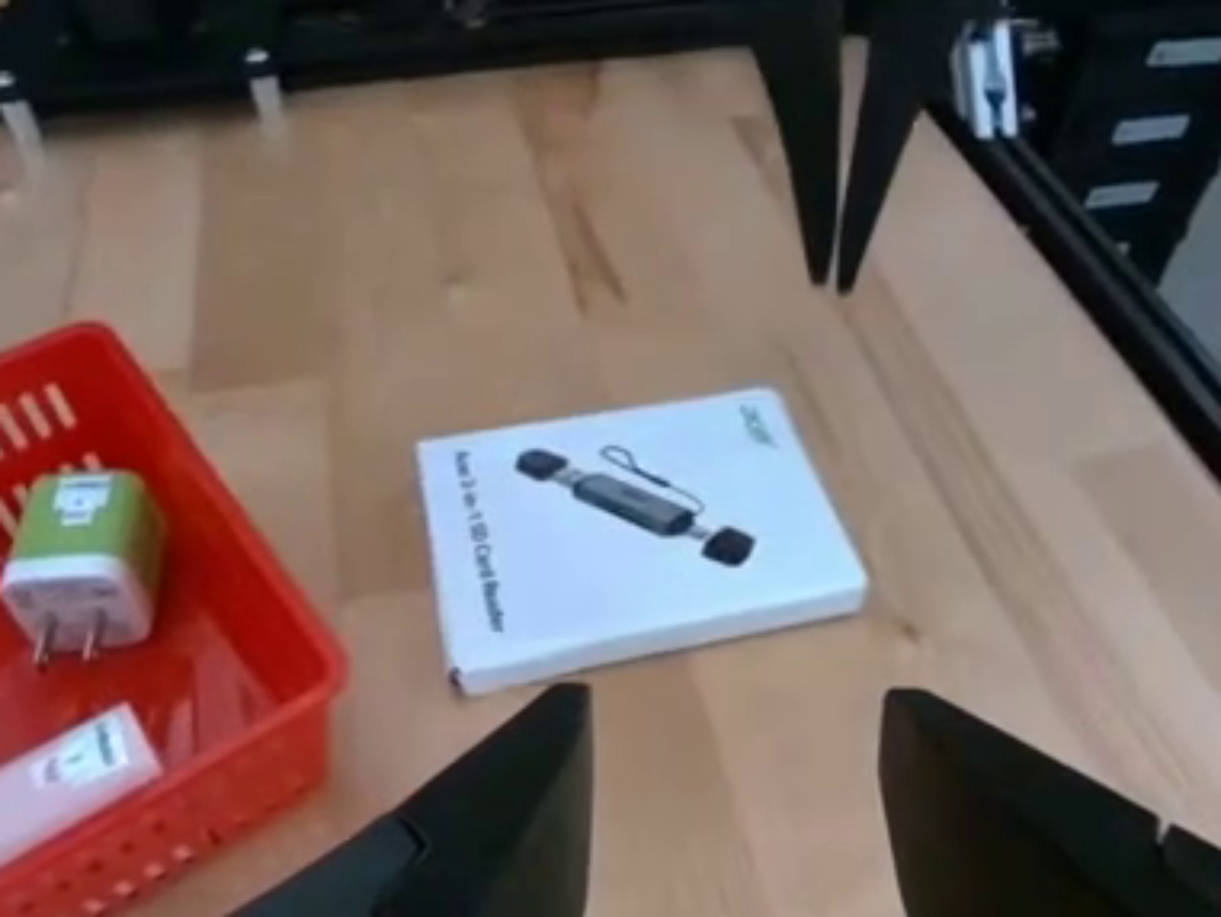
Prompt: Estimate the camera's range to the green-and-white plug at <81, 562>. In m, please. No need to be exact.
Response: 0.27 metres or so.

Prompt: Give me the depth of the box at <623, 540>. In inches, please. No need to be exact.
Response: The depth is 12 inches.

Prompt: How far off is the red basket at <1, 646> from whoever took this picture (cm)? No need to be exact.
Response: About 29 centimetres from the camera.

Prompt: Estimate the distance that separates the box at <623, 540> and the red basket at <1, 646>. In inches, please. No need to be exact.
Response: About 7 inches apart.

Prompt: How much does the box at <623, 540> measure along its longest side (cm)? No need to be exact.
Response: Roughly 12 centimetres at its longest.

